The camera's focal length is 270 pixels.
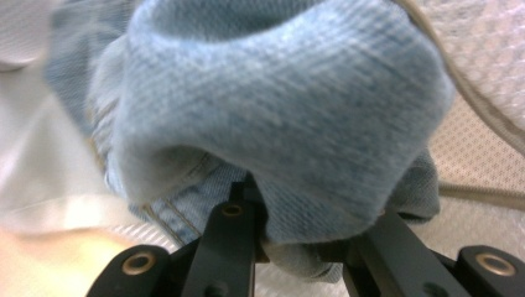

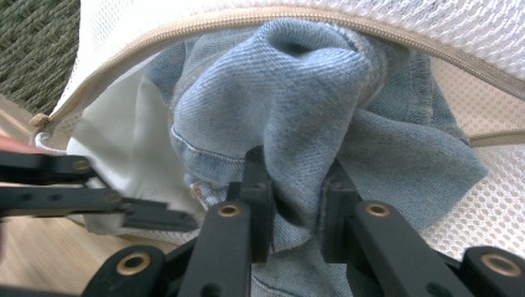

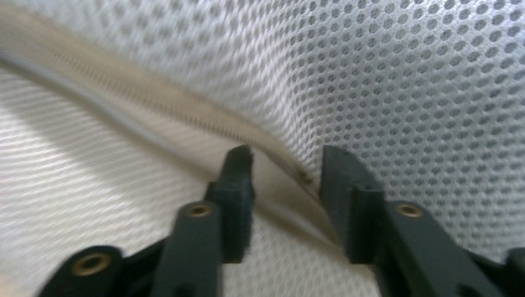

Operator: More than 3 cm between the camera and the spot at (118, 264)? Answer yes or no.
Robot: Yes
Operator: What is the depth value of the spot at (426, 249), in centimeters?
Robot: 6.0 cm
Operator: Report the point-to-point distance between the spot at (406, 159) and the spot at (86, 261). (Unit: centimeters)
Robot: 11.4 cm
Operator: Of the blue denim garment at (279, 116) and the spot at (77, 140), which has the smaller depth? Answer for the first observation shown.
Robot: The blue denim garment at (279, 116)
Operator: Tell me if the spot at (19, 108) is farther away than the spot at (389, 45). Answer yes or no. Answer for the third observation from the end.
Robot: Yes
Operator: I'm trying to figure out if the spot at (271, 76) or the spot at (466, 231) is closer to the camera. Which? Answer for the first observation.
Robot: The spot at (271, 76)
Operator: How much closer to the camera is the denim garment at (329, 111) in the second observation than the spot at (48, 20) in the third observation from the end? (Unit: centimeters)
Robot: 11.7 cm
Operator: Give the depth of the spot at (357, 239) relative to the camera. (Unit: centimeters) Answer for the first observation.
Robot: 6.7 cm
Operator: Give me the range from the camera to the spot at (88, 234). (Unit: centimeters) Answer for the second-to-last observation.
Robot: 20.3 cm
